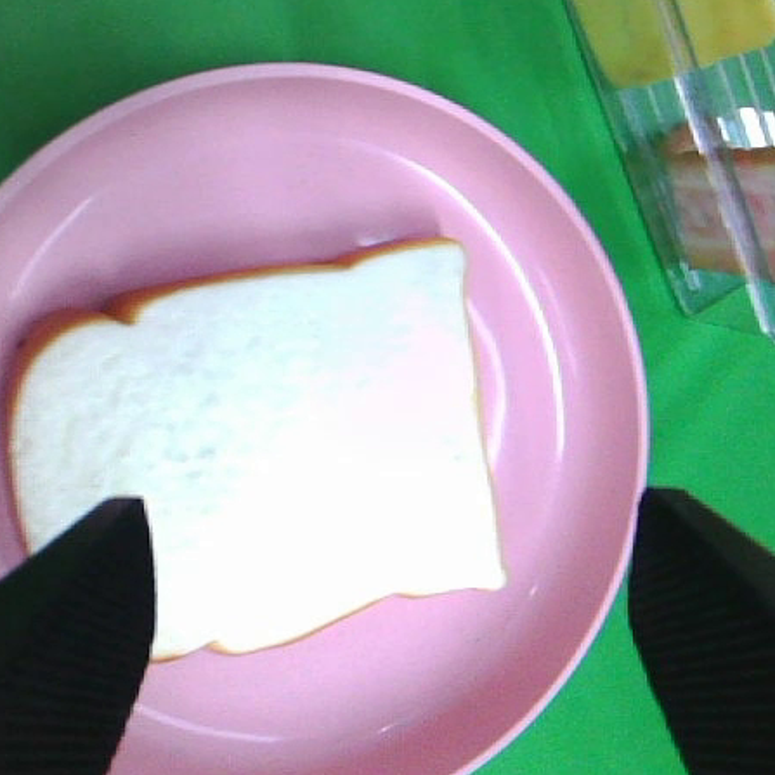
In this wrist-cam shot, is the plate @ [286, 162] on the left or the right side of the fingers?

Left

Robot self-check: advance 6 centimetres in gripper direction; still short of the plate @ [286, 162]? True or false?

True

